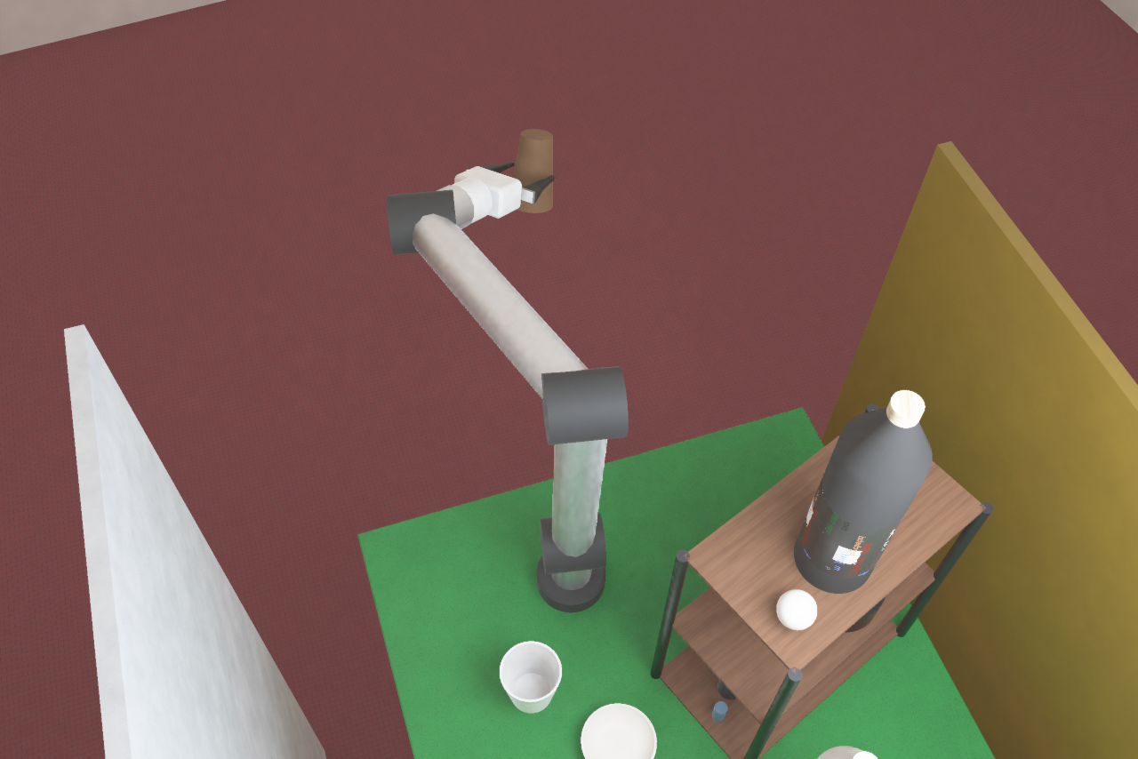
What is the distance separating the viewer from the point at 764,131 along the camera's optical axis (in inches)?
138.51

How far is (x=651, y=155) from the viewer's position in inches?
135.71

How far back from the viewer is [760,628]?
1.182m

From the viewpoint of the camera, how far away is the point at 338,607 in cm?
257.0

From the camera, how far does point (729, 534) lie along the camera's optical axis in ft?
4.089

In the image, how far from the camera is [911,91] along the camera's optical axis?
3.640 m

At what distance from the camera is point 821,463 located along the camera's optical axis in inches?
51.26

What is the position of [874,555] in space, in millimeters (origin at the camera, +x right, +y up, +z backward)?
(316, -182, -1136)

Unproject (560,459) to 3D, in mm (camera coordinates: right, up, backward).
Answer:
(-10, -90, -1242)

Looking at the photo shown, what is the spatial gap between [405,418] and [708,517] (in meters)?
1.358

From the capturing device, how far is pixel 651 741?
4.819ft

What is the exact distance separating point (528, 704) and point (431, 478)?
1.371 meters

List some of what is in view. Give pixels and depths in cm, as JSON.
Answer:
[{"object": "ball", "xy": [797, 610], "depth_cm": 115.2}, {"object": "cup", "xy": [531, 675], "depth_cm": 153.0}]

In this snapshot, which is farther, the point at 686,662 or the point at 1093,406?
the point at 686,662

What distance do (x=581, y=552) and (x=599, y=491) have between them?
6.50 inches

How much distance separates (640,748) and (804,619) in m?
0.431

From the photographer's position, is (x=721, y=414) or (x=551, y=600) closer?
(x=551, y=600)

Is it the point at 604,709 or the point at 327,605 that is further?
the point at 327,605
